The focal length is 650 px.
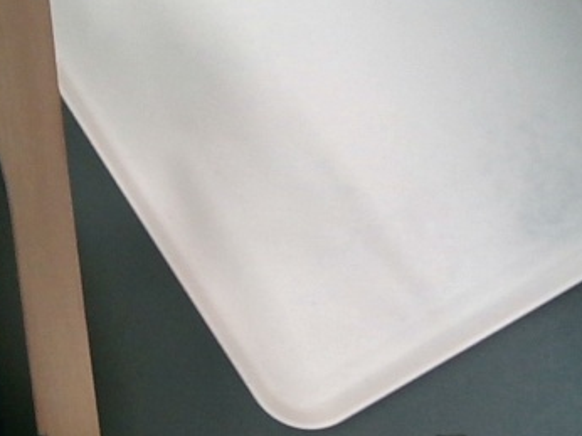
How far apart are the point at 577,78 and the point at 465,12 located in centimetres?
6.7

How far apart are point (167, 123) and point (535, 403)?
25.7cm

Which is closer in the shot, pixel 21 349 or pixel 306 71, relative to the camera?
pixel 21 349

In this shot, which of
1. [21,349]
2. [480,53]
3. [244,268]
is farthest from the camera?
[244,268]

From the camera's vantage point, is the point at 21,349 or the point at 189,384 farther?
the point at 189,384

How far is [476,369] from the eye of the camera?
35.7 cm

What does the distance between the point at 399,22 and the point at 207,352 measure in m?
0.215

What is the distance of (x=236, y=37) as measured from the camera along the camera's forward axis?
14.19 inches

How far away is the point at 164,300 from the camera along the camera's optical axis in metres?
0.382

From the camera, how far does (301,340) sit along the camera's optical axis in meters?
0.368

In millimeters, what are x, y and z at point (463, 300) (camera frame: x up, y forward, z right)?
(-45, 353, 93)

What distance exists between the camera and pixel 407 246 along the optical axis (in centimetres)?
35.5

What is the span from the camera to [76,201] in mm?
386

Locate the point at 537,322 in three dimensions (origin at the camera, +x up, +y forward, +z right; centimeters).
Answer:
(-5.6, 35.0, 13.2)

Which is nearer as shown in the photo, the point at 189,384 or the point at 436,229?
the point at 436,229

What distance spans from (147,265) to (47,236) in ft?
0.593

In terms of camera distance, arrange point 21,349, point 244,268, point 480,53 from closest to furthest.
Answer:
1. point 21,349
2. point 480,53
3. point 244,268

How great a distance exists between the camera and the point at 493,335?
0.354m

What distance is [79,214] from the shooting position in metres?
0.387

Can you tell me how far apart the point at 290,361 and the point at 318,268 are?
0.184 feet

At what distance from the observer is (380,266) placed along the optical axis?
0.358m

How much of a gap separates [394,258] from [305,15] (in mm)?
141

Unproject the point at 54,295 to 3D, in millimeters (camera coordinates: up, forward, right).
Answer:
(-24, 200, -74)
